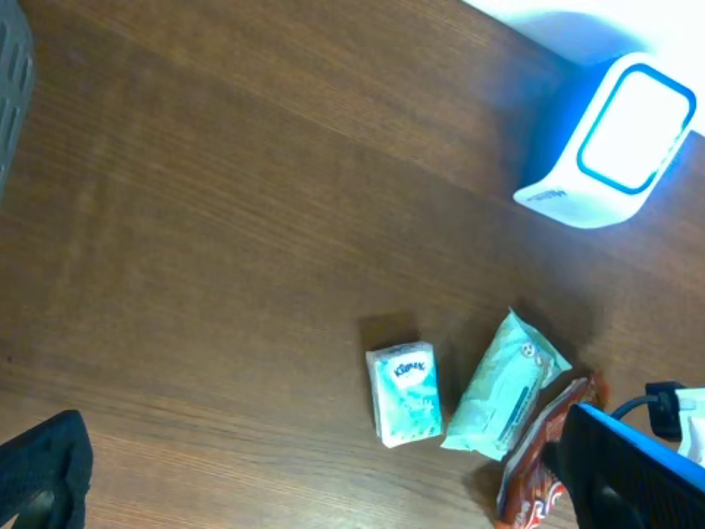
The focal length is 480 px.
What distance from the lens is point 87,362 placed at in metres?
0.344

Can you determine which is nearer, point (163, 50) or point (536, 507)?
point (163, 50)

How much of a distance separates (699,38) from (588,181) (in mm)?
136

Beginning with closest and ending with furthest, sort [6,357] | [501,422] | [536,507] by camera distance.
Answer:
[6,357], [501,422], [536,507]

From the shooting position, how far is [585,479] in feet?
0.283

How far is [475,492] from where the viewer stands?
0.440 metres

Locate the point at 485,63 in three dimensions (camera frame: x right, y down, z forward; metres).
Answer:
(0.117, -0.177, 0.425)

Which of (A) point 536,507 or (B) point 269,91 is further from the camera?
(A) point 536,507

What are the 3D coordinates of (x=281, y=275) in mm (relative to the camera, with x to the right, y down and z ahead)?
(-58, 9, 382)

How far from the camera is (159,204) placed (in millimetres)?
354

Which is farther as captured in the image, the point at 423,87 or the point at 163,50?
the point at 423,87

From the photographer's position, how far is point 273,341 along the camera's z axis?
38.3 cm

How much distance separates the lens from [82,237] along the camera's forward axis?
0.340 metres

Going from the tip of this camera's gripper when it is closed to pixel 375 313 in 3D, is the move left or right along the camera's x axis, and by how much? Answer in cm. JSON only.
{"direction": "right", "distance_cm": 2.4}

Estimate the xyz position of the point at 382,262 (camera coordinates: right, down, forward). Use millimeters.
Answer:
(25, -2, 406)

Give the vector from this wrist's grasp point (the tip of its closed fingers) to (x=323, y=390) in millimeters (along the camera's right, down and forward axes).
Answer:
(-19, 70, 301)

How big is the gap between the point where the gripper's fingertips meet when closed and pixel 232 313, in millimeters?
292

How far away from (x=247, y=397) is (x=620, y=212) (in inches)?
13.32

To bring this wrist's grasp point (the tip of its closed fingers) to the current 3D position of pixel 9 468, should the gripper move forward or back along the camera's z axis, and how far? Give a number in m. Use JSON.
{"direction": "back", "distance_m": 0.023}

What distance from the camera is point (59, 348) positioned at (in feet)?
1.110

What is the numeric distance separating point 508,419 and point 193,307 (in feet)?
0.898

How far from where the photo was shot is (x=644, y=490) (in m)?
0.070

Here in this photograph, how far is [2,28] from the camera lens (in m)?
0.250

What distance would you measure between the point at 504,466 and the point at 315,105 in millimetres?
365

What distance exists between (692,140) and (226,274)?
47.6 centimetres

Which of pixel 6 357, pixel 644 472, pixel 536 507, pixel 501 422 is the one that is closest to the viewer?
pixel 644 472

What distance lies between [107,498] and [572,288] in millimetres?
438
